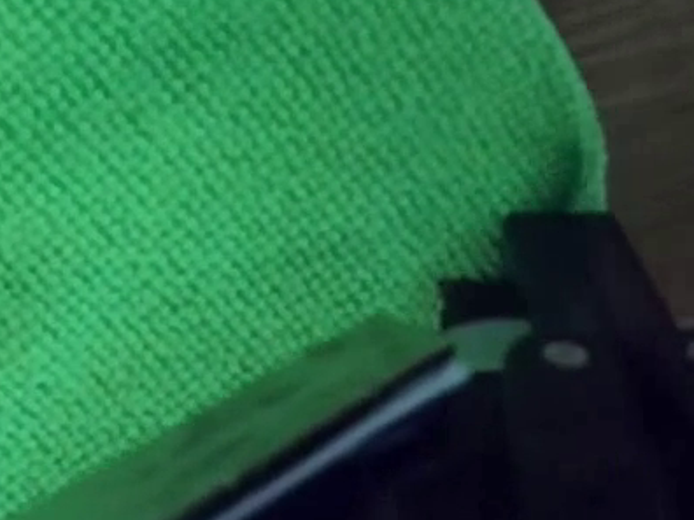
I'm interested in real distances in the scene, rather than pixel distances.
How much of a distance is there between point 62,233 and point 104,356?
1.8 cm

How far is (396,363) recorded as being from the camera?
0.123 metres

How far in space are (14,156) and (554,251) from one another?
0.069 metres

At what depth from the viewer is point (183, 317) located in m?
0.173

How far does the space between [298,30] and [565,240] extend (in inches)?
1.68

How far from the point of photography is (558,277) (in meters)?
0.144

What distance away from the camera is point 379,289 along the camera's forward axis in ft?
0.574

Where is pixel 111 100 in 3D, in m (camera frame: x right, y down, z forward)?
(-0.030, -0.020, 0.163)

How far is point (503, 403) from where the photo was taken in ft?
0.382

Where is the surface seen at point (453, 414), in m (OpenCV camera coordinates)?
(0.010, 0.014, 0.122)

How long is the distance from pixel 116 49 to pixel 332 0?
0.028 meters

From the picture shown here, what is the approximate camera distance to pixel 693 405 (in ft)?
0.382

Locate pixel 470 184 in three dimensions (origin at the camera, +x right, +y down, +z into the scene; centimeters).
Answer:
(1.7, -1.0, 17.2)

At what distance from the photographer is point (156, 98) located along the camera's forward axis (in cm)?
16.3

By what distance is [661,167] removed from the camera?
17.7 centimetres

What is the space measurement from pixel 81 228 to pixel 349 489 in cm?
6.7

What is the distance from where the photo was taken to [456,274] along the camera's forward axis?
175 millimetres

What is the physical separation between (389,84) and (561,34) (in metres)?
0.024
